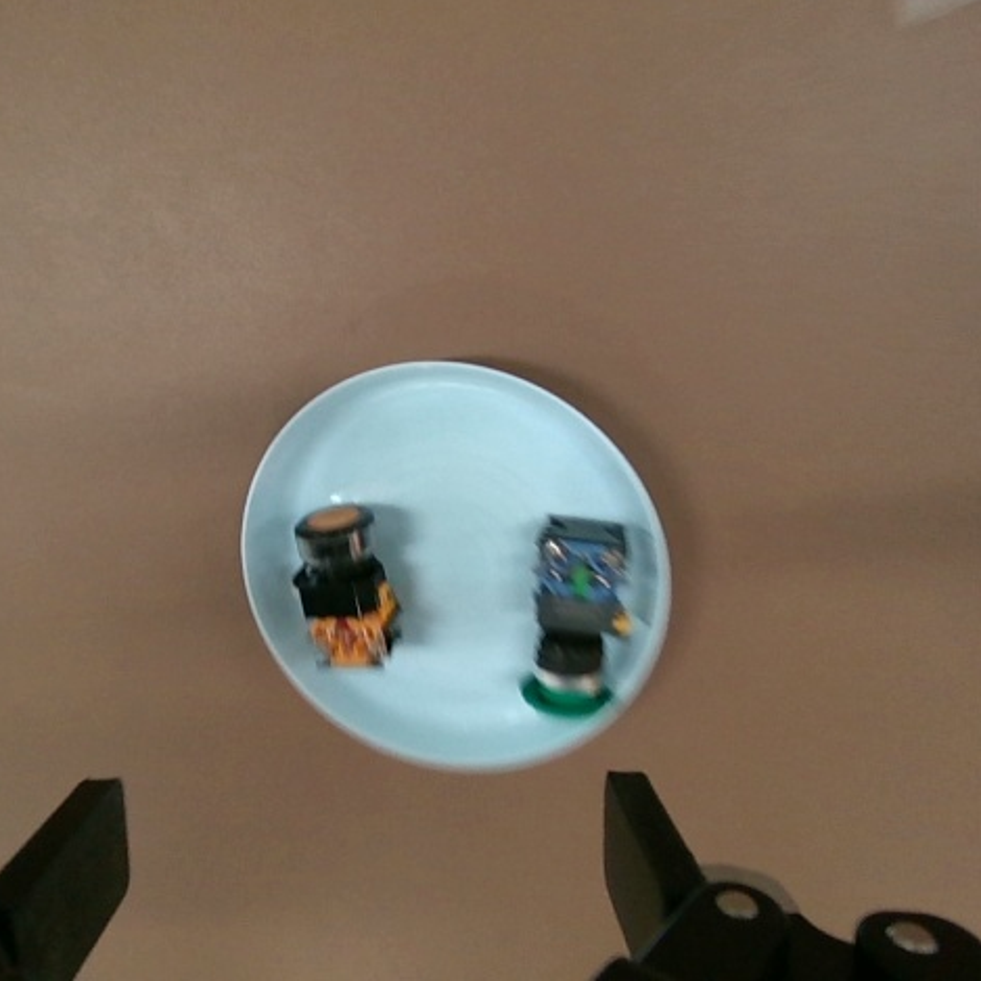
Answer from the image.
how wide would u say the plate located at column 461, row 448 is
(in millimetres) about 187 millimetres
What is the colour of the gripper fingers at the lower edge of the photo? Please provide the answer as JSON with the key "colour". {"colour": "black"}
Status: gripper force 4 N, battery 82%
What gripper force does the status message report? The reported gripper force is 4 N.
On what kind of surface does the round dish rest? A plain brown surface
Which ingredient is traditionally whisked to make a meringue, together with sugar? Egg whites
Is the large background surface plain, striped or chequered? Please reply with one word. Plain
